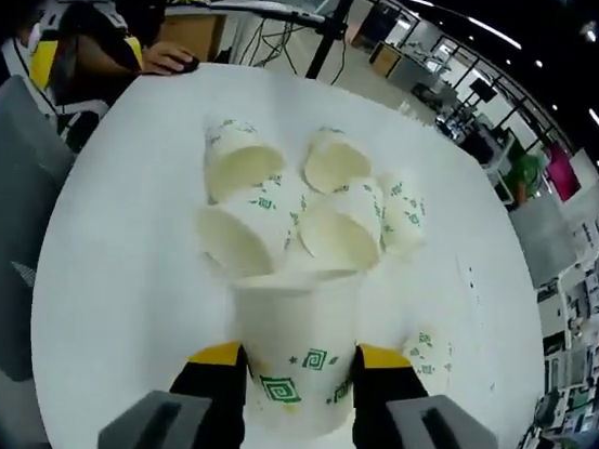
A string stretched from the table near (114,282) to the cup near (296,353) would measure 7 in.
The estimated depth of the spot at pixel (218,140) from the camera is 8 in.
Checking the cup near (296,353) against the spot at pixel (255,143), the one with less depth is the cup near (296,353).
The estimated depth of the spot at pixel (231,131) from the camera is 8 in.
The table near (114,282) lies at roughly 6 in from the camera.
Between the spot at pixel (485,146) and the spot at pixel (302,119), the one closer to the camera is the spot at pixel (302,119).
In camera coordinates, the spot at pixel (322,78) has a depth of 96 in.
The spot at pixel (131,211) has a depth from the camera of 7 in.
